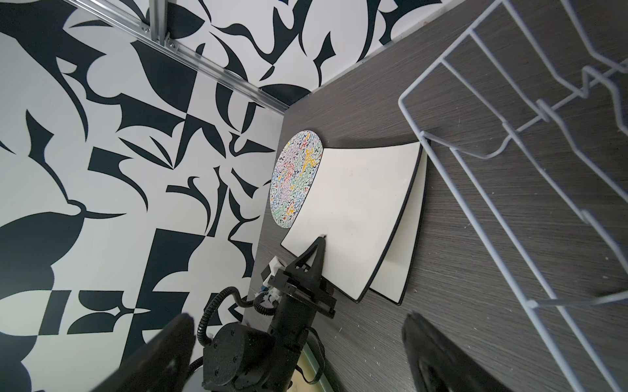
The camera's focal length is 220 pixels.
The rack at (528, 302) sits 14 cm from the gripper's fingertips.
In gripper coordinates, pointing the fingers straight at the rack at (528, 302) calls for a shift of 14 cm right and 2 cm down.
